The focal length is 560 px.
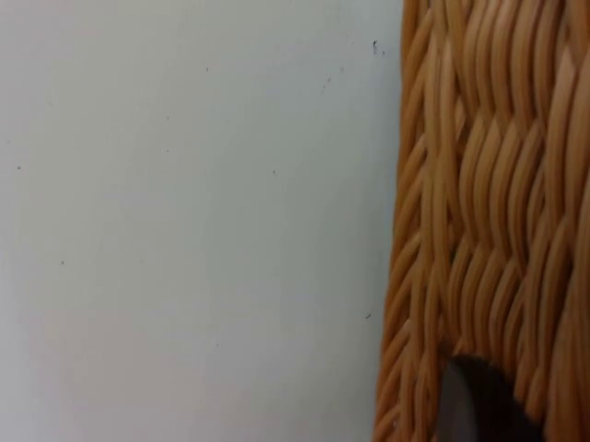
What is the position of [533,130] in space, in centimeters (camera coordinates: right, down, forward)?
(4.0, -1.7, 9.6)

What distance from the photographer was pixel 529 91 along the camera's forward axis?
0.312 feet

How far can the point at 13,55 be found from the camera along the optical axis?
164 millimetres

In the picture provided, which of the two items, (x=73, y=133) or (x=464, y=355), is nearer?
(x=464, y=355)

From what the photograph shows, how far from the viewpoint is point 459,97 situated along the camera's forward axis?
111 millimetres

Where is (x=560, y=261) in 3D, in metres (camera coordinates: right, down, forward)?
(0.042, 0.005, 0.090)

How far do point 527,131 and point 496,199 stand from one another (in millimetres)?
13

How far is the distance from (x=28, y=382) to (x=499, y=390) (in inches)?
6.09

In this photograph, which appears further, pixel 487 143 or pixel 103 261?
pixel 103 261

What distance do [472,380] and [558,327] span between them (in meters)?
0.018

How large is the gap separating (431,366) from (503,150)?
0.170 ft

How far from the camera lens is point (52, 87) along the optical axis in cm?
16.6

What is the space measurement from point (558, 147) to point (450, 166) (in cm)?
2.9

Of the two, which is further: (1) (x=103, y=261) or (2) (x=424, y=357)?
(1) (x=103, y=261)

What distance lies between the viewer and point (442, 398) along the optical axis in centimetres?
11.8

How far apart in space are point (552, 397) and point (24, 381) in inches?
6.40

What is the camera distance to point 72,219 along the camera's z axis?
0.573 feet

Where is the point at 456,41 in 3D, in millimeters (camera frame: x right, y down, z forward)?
(30, -35, 106)

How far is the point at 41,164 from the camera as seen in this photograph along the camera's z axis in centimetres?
17.1

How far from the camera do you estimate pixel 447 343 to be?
12.3 centimetres

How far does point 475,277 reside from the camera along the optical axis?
11.1 centimetres
